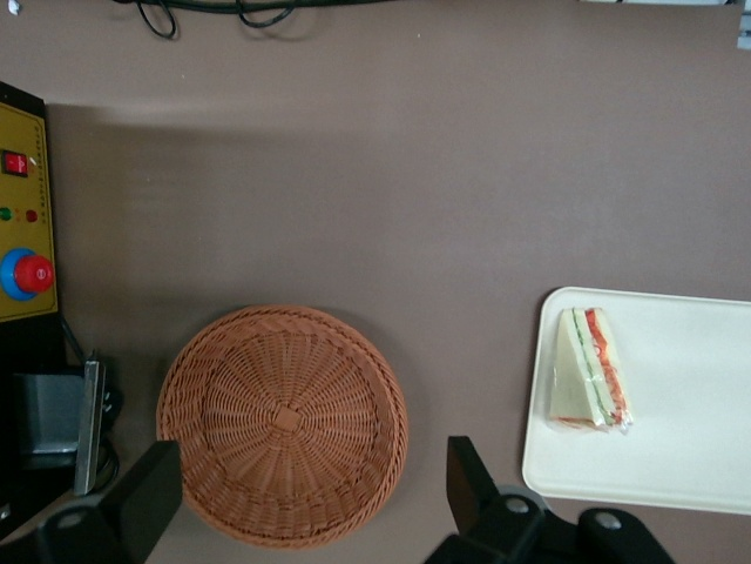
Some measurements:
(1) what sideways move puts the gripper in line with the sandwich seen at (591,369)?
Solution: Probably 25.3 centimeters to the right.
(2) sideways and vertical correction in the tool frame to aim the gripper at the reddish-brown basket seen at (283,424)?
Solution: Go 10.6 centimeters to the left and 18.4 centimeters down.
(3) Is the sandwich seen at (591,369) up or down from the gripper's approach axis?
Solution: In the tool frame, the vertical direction toward the sandwich seen at (591,369) is down.
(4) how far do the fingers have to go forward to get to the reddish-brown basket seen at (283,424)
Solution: Roughly 38.2 centimeters.
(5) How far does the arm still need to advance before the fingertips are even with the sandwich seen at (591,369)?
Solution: About 33.3 centimeters.
